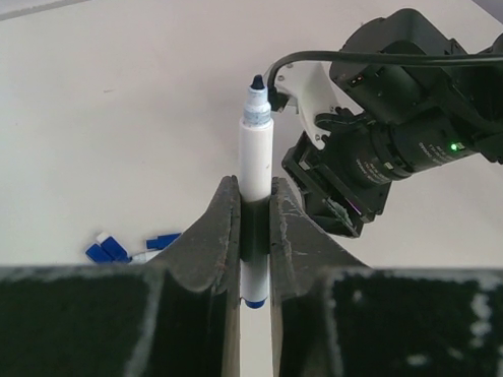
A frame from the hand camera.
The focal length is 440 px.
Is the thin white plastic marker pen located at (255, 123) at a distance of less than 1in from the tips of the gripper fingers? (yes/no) no
